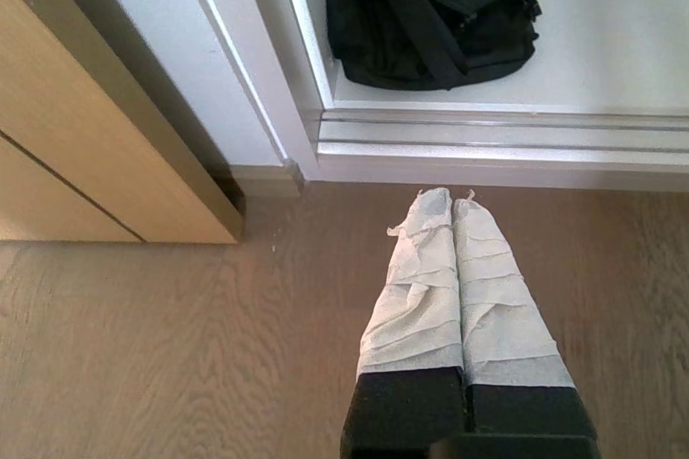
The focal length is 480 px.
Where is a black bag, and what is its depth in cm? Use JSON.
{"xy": [431, 13], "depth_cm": 70.8}
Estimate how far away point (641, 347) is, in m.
0.699
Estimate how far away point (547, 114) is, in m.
0.792
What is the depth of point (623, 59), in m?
0.819
